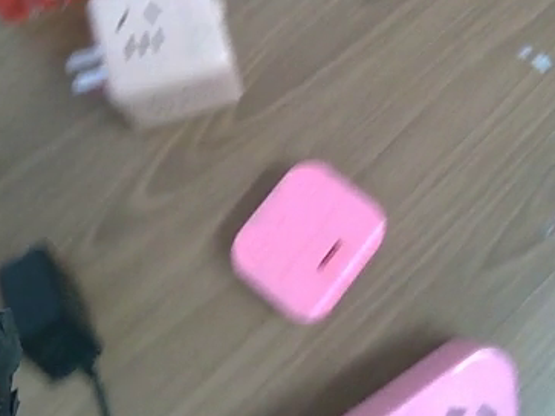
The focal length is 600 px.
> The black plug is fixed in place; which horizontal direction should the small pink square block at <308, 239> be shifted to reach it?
left
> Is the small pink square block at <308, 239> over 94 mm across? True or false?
false
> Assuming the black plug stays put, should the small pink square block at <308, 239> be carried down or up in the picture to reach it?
down
